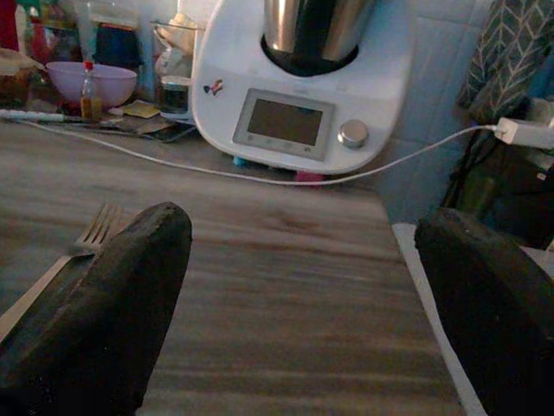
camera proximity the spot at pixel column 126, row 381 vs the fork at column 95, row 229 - The spot at pixel column 126, row 381
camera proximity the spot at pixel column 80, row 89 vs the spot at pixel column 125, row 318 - The spot at pixel column 125, row 318
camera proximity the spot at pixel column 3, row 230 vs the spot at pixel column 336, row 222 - The spot at pixel column 3, row 230
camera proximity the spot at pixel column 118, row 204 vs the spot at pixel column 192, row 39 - The spot at pixel column 118, row 204
